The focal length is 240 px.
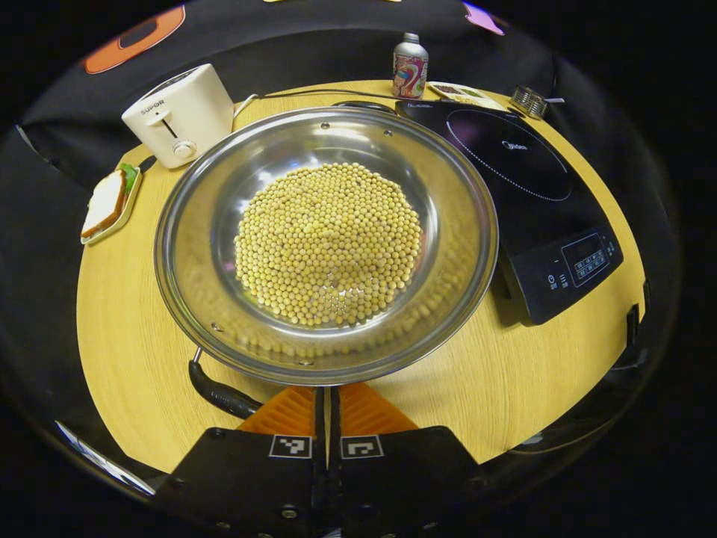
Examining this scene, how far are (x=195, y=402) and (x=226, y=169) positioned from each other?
25.2 centimetres

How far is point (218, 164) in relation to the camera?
0.545ft

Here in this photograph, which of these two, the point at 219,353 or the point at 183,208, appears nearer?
the point at 219,353

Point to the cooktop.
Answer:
[529,187]

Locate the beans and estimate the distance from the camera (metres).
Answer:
(328, 243), 0.197 metres

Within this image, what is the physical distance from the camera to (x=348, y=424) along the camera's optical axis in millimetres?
82

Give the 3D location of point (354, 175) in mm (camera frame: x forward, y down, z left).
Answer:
(215, -103, 2)

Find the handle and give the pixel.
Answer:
(219,390)

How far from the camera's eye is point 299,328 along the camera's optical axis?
17.0 centimetres

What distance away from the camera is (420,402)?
168mm

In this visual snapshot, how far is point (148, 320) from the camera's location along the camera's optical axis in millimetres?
181

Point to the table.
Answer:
(125,358)

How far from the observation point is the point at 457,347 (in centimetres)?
18.7

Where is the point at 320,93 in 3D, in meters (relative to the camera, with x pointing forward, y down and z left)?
(0.350, -0.400, 0.063)

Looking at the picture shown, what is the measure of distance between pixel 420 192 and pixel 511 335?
17.6 cm

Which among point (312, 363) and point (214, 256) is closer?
point (312, 363)

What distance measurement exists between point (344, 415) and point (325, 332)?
0.085 meters

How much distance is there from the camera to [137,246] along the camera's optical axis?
0.700ft

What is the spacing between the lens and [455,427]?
0.158 meters

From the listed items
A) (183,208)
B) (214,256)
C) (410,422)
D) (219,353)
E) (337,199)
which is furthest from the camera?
(337,199)

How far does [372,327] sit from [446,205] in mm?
126
